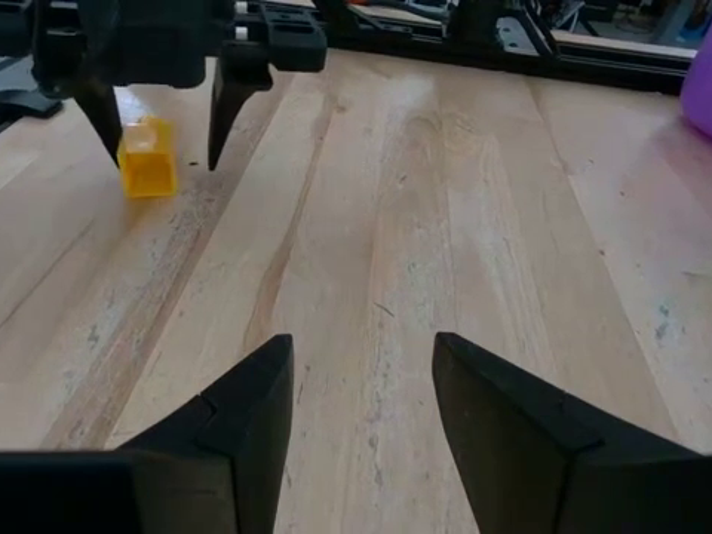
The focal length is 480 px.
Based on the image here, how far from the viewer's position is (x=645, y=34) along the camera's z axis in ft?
10.93

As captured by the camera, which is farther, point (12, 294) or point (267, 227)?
point (267, 227)

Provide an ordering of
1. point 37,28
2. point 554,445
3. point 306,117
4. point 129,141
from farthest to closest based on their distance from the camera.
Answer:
point 306,117 → point 129,141 → point 37,28 → point 554,445

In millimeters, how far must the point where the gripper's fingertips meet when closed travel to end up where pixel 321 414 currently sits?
102

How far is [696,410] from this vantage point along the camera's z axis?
23.1cm

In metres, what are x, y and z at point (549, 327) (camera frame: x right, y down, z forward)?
(0.100, 0.031, 0.258)

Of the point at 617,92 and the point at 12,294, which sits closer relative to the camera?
the point at 12,294

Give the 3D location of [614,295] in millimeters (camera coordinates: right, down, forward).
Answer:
(145, 16, 283)

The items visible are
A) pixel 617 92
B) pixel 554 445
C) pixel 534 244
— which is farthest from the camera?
pixel 617 92

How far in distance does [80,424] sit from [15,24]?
18.8 centimetres

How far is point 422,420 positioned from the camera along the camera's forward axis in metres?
0.21

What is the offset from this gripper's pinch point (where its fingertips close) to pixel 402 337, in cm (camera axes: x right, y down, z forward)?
(2.1, 1.5, 12.9)

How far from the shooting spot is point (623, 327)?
265mm

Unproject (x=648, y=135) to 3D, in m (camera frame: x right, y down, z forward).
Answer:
(0.262, -0.118, 0.453)

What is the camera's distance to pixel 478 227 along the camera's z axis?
12.40 inches

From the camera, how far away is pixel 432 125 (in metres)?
0.42

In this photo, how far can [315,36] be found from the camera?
0.839 feet

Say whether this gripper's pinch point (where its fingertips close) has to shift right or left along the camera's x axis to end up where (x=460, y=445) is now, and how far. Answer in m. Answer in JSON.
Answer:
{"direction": "right", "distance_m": 0.018}

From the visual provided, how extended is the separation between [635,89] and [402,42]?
25.3 cm

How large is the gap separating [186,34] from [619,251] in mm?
279

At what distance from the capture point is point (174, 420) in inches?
2.50

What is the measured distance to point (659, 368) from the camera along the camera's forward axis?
247 millimetres

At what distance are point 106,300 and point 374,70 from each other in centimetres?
37.3

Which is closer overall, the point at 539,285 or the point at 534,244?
the point at 539,285

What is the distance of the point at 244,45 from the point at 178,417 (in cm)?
23.3

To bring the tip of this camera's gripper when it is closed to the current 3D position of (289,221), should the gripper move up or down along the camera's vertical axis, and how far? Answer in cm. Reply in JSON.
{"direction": "up", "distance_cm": 4.7}

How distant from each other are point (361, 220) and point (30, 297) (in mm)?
187
